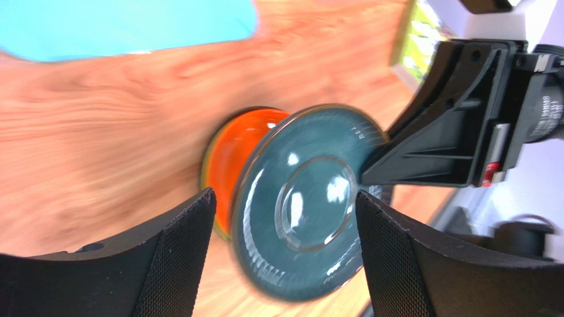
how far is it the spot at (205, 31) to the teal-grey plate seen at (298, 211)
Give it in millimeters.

229 millimeters.

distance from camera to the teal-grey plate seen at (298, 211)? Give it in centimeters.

19.6 centimeters.

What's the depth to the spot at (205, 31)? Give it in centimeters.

30.9 centimeters.

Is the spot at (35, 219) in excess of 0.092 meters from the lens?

Yep.

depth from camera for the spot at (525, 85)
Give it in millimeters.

175 millimeters.

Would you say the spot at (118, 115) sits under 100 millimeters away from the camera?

Nope.

